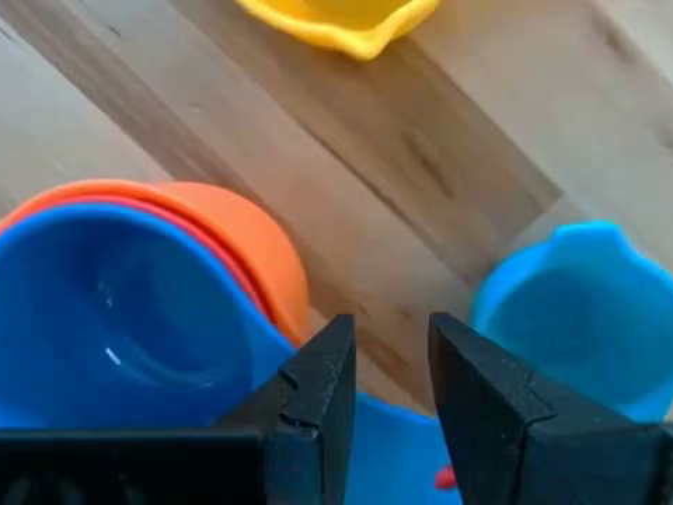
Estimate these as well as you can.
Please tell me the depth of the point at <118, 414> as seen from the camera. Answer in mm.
144 mm

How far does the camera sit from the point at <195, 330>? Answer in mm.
162 mm

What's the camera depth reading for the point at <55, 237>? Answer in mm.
121 mm

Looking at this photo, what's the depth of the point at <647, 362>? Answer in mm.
125 mm

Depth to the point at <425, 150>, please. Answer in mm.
149 mm

